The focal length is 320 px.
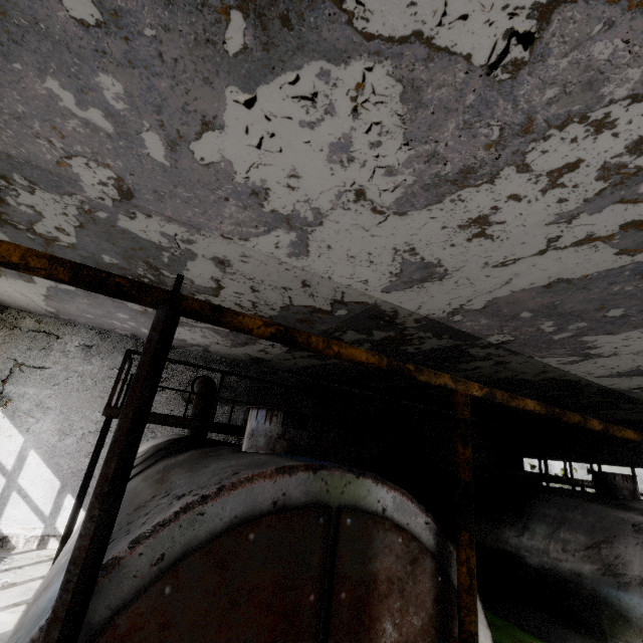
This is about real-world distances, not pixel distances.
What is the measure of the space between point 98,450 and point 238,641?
14.6 ft

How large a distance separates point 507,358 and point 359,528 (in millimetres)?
8408

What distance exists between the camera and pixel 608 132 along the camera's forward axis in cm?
299

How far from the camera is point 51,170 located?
4.44 metres

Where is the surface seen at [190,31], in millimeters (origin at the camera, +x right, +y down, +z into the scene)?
(-1094, -2419, 2684)

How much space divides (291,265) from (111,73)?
350 centimetres

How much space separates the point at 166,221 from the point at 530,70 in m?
4.96

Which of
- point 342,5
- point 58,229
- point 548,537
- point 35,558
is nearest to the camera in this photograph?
point 342,5

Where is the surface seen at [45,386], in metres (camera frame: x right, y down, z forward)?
(-9.20, 2.16, 10.73)

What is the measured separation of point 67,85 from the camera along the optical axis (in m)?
3.27

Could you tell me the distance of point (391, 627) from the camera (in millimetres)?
2277

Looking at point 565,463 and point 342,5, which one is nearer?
point 342,5

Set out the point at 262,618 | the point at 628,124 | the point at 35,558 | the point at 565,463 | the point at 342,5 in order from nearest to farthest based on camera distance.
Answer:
1. the point at 262,618
2. the point at 342,5
3. the point at 628,124
4. the point at 565,463
5. the point at 35,558

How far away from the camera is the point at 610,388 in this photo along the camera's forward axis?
413 inches

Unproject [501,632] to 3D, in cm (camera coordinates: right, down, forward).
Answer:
(170, 293, 303)

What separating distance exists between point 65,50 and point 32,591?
10601 millimetres

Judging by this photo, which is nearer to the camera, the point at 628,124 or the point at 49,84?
the point at 628,124

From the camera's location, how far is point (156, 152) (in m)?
3.91

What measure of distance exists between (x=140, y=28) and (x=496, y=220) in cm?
427

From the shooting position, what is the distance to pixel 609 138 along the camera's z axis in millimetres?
3045

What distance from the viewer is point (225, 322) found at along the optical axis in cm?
192

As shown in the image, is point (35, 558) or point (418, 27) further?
point (35, 558)

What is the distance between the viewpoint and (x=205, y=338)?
11.2 m
